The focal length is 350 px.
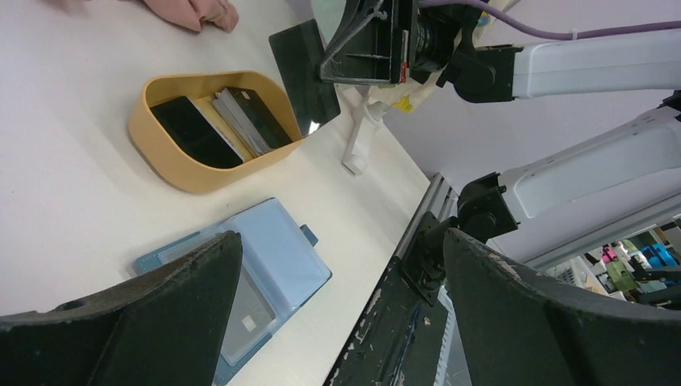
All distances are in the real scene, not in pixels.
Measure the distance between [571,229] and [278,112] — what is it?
2.219 feet

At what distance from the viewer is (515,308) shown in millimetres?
85

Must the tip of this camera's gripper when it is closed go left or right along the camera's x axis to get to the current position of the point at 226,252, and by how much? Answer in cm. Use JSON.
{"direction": "left", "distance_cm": 4.2}

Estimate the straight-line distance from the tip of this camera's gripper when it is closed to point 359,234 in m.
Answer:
0.299

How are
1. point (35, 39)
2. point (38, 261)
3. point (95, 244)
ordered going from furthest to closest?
point (35, 39)
point (95, 244)
point (38, 261)

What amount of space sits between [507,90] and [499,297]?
352 mm

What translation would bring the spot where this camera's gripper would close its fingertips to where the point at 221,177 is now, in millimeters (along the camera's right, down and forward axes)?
(-102, -33, 140)

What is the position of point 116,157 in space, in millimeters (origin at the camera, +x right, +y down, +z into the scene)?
(-180, -29, 270)

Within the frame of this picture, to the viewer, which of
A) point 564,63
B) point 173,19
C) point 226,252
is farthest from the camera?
point 173,19

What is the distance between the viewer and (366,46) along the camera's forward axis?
324 millimetres

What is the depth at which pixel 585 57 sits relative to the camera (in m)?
0.357

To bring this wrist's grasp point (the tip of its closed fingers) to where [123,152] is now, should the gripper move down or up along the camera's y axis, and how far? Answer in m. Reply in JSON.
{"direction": "up", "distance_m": 0.052}

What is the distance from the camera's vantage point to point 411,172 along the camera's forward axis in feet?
2.266

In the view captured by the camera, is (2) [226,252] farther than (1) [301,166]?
No

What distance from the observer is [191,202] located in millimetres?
296

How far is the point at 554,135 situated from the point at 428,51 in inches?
18.09

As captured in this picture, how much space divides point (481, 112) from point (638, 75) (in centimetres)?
38.5

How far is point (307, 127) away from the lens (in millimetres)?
298

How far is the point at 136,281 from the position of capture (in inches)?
3.59

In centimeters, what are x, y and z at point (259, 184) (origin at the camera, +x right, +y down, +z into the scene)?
(-9.1, -1.0, 36.6)

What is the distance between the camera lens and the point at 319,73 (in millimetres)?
293

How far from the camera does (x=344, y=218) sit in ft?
1.456

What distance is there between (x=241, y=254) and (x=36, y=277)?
0.468 ft

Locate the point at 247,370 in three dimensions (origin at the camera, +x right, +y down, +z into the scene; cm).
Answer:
(-7.2, 12.8, 25.2)

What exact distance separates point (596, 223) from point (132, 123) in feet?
2.732

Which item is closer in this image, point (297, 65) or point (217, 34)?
point (297, 65)
